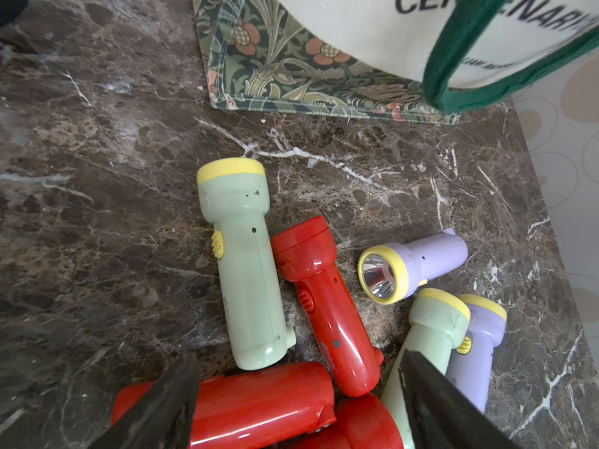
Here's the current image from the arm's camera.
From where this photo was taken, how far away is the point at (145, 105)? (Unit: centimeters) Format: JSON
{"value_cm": 18.2}

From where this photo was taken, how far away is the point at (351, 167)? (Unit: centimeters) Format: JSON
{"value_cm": 25.7}

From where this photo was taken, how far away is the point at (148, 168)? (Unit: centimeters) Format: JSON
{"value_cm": 17.3}

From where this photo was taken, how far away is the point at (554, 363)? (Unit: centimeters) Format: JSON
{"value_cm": 34.2}

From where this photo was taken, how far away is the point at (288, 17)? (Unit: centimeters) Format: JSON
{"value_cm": 15.3}

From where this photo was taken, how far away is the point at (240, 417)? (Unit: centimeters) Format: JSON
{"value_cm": 13.9}

